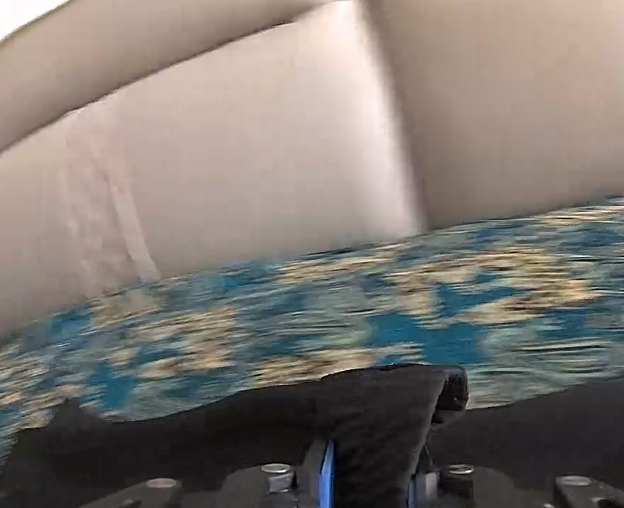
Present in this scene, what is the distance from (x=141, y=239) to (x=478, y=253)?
0.34 m

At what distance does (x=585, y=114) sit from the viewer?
436 mm

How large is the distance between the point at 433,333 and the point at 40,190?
491mm

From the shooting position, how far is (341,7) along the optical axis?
1.676 ft

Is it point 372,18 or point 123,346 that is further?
point 372,18

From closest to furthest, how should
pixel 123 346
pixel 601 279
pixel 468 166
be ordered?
pixel 601 279
pixel 123 346
pixel 468 166

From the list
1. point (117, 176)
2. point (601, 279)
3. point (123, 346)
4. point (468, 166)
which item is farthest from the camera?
point (117, 176)

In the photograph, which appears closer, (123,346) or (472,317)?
(472,317)

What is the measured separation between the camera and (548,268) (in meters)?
0.32

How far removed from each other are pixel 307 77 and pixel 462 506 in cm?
47.0

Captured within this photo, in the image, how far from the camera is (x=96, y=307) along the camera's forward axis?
0.55m

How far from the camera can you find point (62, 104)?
1.904ft

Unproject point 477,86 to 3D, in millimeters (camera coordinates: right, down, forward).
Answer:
(152, -161, 465)

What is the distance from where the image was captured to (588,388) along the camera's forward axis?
185mm

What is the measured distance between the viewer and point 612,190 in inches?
17.59

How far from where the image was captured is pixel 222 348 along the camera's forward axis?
0.36 meters

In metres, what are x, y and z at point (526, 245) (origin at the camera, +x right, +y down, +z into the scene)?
(0.155, -0.008, 0.362)

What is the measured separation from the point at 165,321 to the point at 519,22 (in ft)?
1.40

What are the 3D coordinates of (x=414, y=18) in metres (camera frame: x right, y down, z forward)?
(0.096, -0.237, 0.485)

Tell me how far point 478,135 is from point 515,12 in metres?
0.13

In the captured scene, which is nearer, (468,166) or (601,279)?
(601,279)

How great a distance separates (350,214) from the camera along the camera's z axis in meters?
0.51

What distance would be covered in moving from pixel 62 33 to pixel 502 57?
0.50 metres
